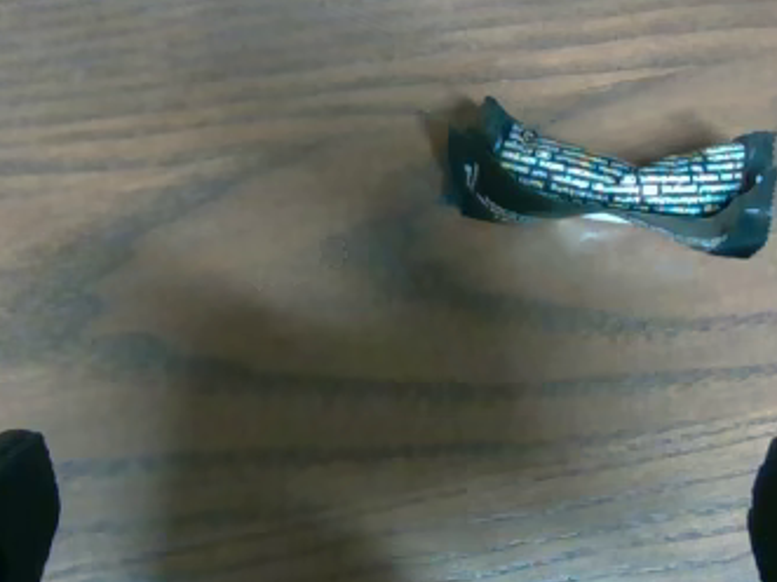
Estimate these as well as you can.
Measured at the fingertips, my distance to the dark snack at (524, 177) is 99 millimetres.
